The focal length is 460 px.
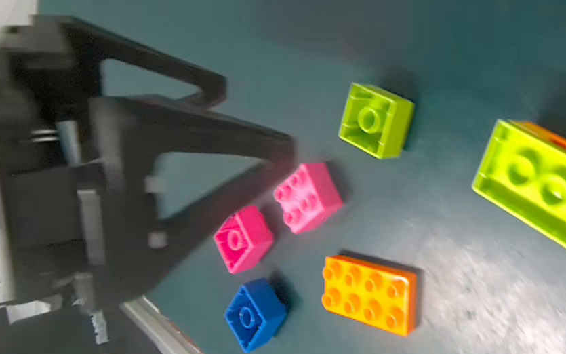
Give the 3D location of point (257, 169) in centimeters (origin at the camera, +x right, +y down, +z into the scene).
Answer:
(-0.9, -0.3, 21.0)

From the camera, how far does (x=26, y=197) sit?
19.0cm

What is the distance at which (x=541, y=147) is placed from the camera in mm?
171

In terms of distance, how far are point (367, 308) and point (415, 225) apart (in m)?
0.055

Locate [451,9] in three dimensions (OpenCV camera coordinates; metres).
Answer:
(0.094, -0.089, 0.240)

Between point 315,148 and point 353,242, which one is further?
point 315,148

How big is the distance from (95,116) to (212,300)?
26.6 cm

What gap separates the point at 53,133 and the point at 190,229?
0.190 feet

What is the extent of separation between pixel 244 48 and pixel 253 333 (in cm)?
20.0

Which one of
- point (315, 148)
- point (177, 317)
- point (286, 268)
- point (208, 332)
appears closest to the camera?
point (315, 148)

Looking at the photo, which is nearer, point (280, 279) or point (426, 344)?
point (426, 344)

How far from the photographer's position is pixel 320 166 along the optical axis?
1.013ft

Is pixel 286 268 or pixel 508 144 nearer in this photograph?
pixel 508 144

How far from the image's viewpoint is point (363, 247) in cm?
29.4

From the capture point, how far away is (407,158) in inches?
10.50

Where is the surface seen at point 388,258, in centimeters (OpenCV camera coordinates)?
(6.6, 4.7, 28.0)

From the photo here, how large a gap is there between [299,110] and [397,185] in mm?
97

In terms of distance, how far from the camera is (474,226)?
0.770 feet

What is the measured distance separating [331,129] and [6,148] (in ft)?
0.572

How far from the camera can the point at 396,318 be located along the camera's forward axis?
263mm

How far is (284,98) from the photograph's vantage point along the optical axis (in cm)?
34.5

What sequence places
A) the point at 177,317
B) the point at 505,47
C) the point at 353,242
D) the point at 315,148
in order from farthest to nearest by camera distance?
the point at 177,317
the point at 315,148
the point at 353,242
the point at 505,47

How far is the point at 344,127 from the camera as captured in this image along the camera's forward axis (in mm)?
278
